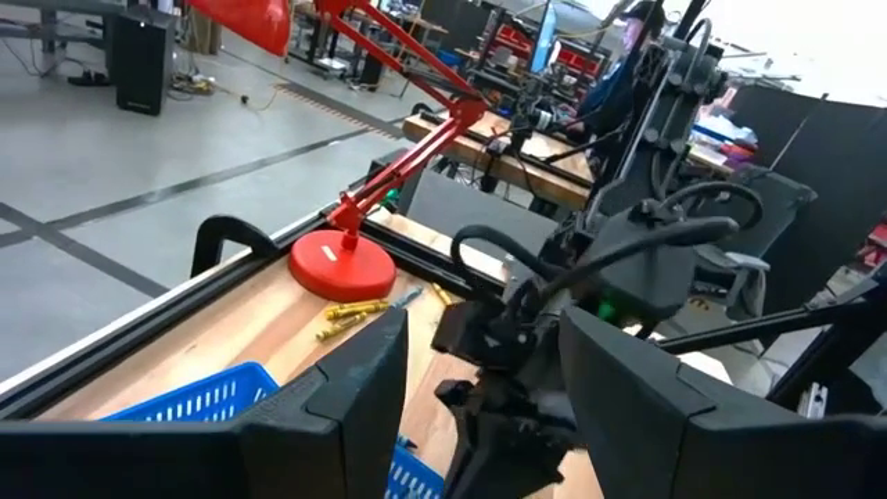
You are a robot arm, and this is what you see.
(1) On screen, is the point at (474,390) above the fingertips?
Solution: no
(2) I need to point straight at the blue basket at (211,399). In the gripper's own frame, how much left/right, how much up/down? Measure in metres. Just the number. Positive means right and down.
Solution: (-0.196, 0.173)
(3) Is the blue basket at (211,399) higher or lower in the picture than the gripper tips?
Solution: lower
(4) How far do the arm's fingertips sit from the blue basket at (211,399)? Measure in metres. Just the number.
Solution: 0.326
